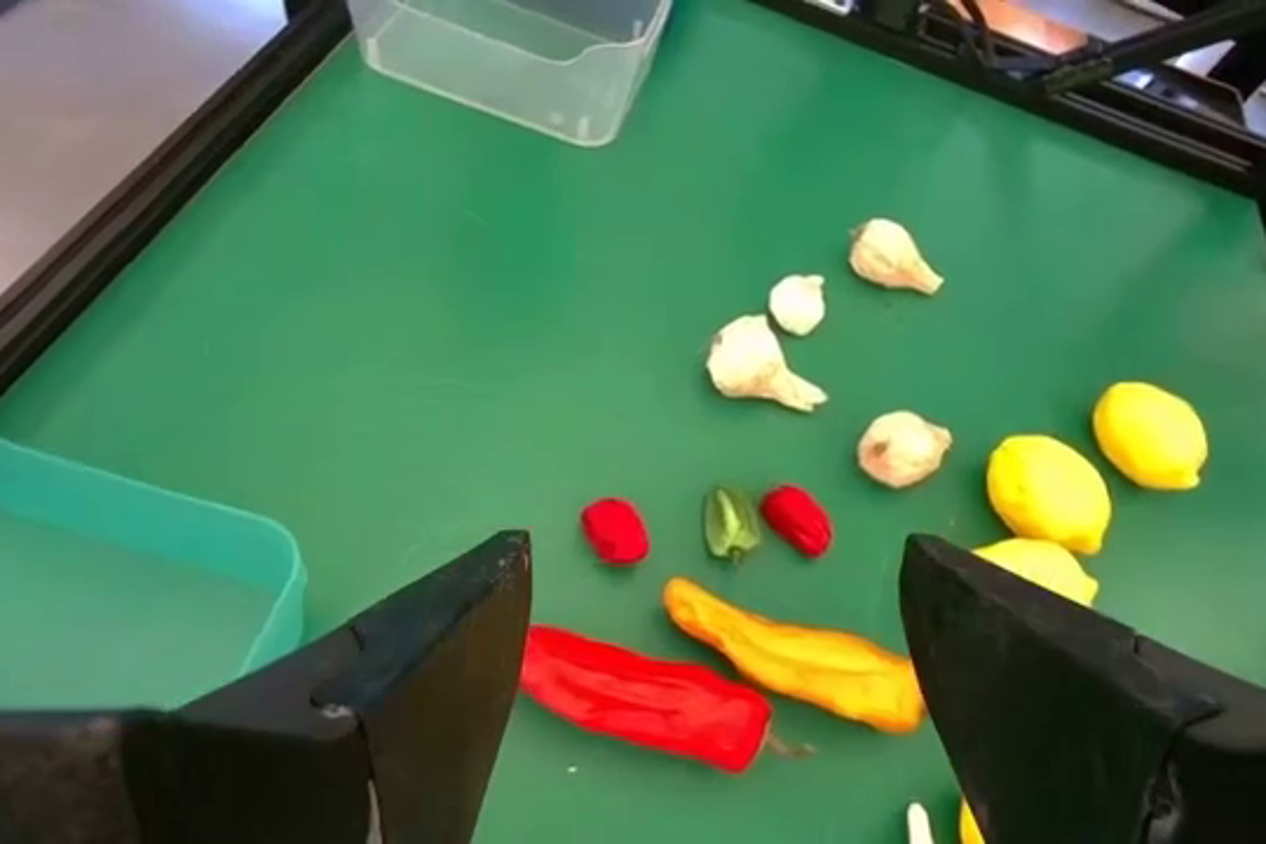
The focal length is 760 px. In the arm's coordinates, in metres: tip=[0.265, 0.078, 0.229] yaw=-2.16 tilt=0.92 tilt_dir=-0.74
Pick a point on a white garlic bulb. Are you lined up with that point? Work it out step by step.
White garlic bulb: at (906, 444)
Going straight down, the gripper lands at: (567, 779)
Error right in the picture ≈ 0.165 m
Error up in the picture ≈ 0.162 m
Picture right, in the arm's axes = (cos(yaw), sin(yaw)) = (cos(-2.16), sin(-2.16)) = (-0.556, -0.831)
Picture up, in the arm's axes = (-sin(yaw), cos(yaw)) = (0.831, -0.556)
Move = error right · picture right + error up · picture up = 0.165 · (-0.556, -0.831) + 0.162 · (0.831, -0.556) = (0.043, -0.227) m
New position = tip + move = (0.265, 0.078) + (0.043, -0.227) = (0.308, -0.149) m
Distance to move = √(0.043² + (-0.227)²) = 0.231 m
Lined up (within 0.02 m)? 0.231 ≥ 0.02, so no
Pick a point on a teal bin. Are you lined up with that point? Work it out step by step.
Teal bin: at (101, 594)
Going straight down, the gripper lands at: (567, 779)
Error right in the picture ≈ -0.193 m
Error up in the picture ≈ 0.061 m
Picture right, in the arm's axes = (cos(yaw), sin(yaw)) = (cos(-2.16), sin(-2.16)) = (-0.556, -0.831)
Picture up, in the arm's axes = (-sin(yaw), cos(yaw)) = (0.831, -0.556)
Move = error right · picture right + error up · picture up = -0.193 · (-0.556, -0.831) + 0.061 · (0.831, -0.556) = (0.158, 0.126) m
New position = tip + move = (0.265, 0.078) + (0.158, 0.126) = (0.423, 0.204) m
Distance to move = √(0.158² + 0.126²) = 0.202 m
Lined up (within 0.02 m)? 0.202 ≥ 0.02, so no
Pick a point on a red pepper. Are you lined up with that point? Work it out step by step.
Red pepper: at (659, 704)
Going straight down, the gripper lands at: (567, 779)
Error right in the picture ≈ 0.034 m
Error up in the picture ≈ 0.025 m
Picture right, in the arm's axes = (cos(yaw), sin(yaw)) = (cos(-2.16), sin(-2.16)) = (-0.556, -0.831)
Picture up, in the arm's axes = (-sin(yaw), cos(yaw)) = (0.831, -0.556)
Move = error right · picture right + error up · picture up = 0.034 · (-0.556, -0.831) + 0.025 · (0.831, -0.556) = (0.002, -0.042) m
New position = tip + move = (0.265, 0.078) + (0.002, -0.042) = (0.267, 0.036) m
Distance to move = √(0.002² + (-0.042)²) = 0.042 m
Lined up (within 0.02 m)? 0.042 ≥ 0.02, so no
